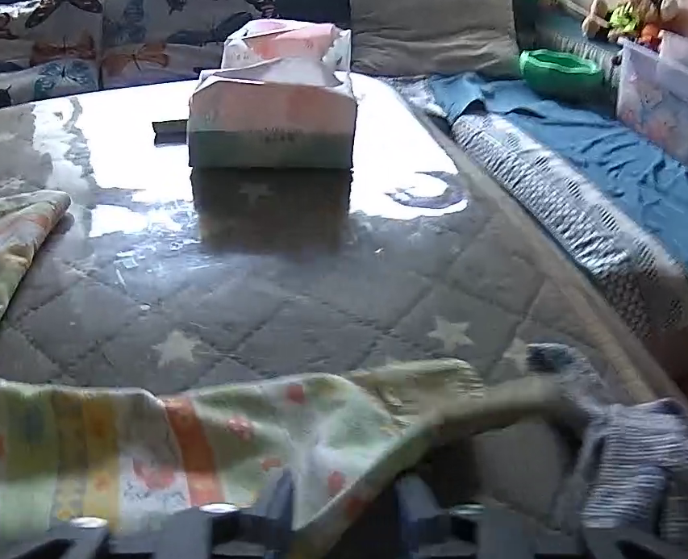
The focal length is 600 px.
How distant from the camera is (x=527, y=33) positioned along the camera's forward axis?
2029mm

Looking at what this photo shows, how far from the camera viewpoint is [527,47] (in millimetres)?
2036

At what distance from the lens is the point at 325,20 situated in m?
1.95

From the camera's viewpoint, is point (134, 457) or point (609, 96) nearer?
point (134, 457)

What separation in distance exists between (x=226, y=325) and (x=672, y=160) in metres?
1.45

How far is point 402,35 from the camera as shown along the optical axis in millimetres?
1913

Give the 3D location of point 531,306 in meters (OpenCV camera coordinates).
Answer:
(0.099, 0.013, 0.307)

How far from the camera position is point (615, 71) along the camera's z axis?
5.345 ft

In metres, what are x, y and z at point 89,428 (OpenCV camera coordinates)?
(-0.092, 0.053, 0.199)

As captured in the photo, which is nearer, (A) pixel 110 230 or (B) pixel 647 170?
(A) pixel 110 230

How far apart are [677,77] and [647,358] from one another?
1.39m

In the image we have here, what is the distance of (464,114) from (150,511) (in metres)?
1.48

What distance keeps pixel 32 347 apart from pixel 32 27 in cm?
181.3

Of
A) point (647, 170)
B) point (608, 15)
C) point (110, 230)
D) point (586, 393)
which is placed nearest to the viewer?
point (586, 393)

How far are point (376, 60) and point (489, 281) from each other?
1.71 m

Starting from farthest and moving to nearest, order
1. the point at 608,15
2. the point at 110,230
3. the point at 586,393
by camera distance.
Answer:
the point at 608,15 → the point at 110,230 → the point at 586,393

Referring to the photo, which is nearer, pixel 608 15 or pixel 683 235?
pixel 683 235

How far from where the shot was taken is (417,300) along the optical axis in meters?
0.30

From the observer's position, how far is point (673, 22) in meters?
1.60

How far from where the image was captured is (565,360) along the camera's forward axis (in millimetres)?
249

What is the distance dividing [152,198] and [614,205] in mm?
1006

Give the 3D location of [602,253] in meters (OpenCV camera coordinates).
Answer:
(0.461, -0.053, 1.004)

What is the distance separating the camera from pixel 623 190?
119.0cm
